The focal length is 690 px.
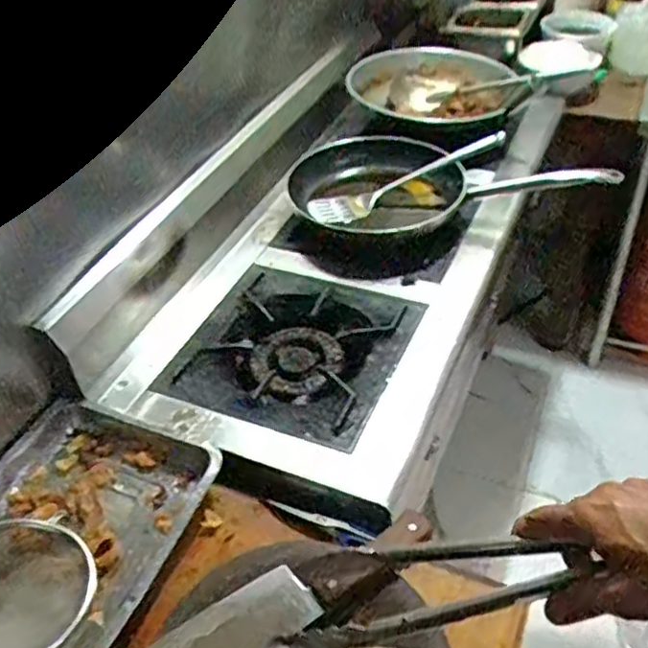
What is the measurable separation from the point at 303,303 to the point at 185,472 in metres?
0.323

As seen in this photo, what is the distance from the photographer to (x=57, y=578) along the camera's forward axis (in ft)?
2.487

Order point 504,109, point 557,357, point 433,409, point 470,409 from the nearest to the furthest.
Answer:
point 433,409 < point 504,109 < point 470,409 < point 557,357

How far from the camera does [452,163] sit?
3.903 ft

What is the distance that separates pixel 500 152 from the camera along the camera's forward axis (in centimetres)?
121.3

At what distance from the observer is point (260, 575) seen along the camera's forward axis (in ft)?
2.258

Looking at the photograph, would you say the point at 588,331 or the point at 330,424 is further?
the point at 588,331

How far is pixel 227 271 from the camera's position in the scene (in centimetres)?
109.6

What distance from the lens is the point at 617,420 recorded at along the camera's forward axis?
1.866 meters

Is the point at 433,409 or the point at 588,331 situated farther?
the point at 588,331

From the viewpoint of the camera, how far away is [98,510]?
81.7 cm

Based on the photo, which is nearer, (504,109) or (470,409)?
(504,109)

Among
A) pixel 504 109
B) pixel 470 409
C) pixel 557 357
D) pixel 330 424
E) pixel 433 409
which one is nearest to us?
pixel 330 424

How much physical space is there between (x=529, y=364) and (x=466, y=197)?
36.59 inches

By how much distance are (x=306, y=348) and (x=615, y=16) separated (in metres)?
1.146

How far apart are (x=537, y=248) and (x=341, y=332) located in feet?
3.276

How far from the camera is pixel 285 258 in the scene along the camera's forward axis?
1.124 m

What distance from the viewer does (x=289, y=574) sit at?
68.1cm

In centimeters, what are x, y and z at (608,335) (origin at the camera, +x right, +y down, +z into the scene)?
(80.9, 3.1, 196.3)

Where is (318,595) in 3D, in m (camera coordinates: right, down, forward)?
(-0.005, 0.259, 0.657)

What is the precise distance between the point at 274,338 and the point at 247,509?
284 millimetres

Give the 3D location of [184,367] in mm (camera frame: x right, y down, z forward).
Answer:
(-195, 61, 968)

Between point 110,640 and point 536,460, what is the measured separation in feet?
4.421
